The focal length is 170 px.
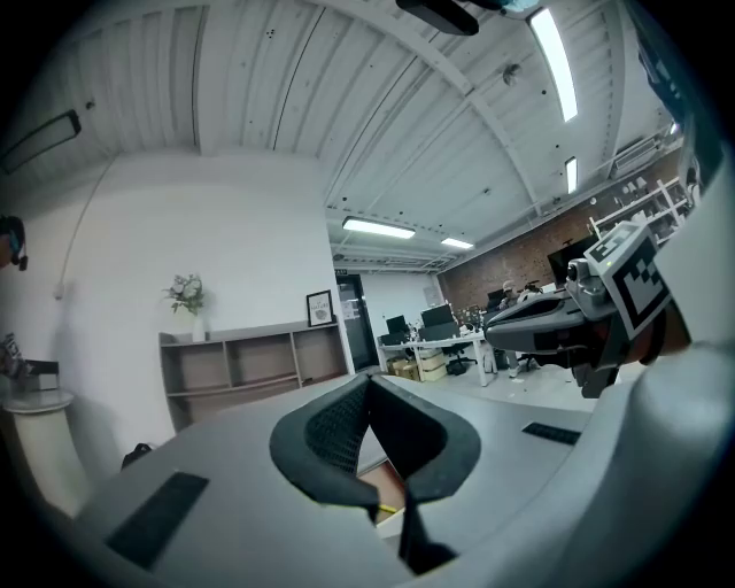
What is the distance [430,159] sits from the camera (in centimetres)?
174.1

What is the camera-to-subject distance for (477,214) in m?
3.099

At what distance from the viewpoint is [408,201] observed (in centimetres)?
249.3

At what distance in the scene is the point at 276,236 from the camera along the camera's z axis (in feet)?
3.425

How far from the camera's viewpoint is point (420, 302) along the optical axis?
203.55 inches

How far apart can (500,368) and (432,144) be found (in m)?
3.519

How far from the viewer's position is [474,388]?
2141mm

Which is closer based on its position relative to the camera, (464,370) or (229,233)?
(229,233)

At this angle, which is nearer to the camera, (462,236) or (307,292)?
(307,292)

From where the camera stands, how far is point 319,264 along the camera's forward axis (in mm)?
1151

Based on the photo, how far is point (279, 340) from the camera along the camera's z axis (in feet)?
2.927

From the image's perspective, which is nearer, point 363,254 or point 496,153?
point 496,153

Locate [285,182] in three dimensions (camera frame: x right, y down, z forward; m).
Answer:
(-0.676, -0.925, 1.195)

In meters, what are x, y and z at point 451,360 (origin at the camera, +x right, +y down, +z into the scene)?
(1.853, 1.449, 3.468)

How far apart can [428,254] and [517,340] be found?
458.4 centimetres

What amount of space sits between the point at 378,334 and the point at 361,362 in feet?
2.652

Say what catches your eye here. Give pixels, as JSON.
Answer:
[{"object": "screwdriver", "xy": [389, 509]}]

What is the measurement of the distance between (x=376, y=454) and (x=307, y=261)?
1.125 meters
